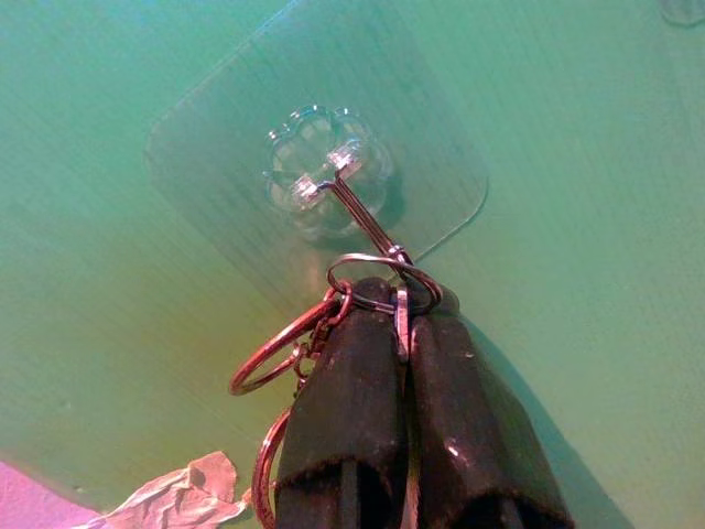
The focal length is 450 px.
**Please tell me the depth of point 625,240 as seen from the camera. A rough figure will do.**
11 centimetres

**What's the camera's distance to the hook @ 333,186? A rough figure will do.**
9 centimetres

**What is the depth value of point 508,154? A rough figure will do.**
10 centimetres

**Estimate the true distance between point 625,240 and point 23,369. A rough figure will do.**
15 centimetres

